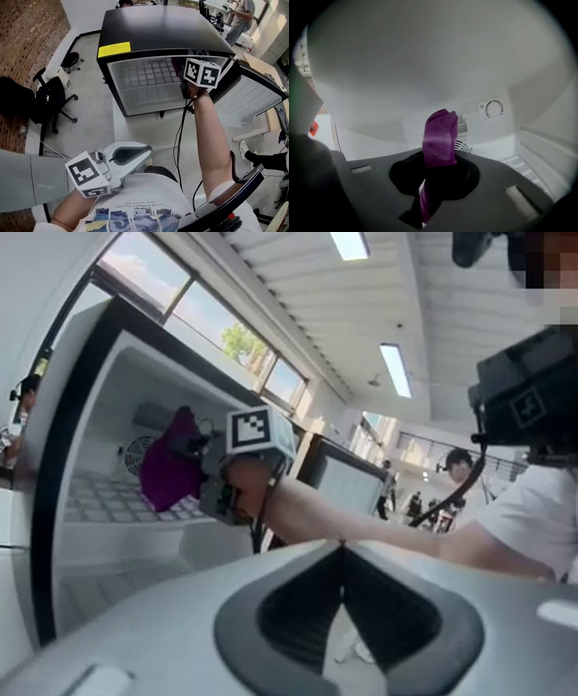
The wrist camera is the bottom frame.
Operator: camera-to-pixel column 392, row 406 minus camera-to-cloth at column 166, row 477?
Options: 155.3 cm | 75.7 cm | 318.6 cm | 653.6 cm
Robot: 318.6 cm
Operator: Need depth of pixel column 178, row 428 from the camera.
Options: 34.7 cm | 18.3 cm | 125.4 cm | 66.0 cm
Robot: 34.7 cm
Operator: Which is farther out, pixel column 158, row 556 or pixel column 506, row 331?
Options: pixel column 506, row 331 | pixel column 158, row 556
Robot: pixel column 506, row 331
